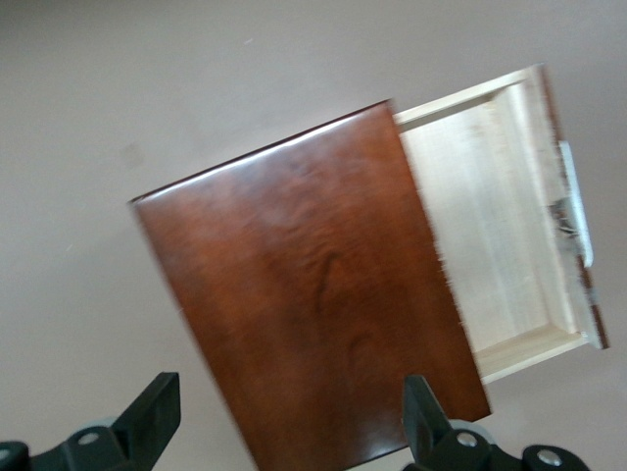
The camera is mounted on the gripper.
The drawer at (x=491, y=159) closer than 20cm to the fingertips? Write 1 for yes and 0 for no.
0
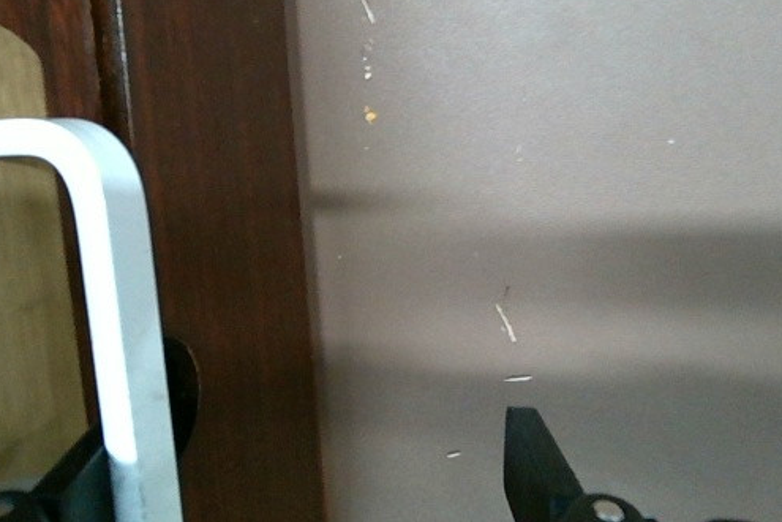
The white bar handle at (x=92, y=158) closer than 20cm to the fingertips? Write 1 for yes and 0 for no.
1
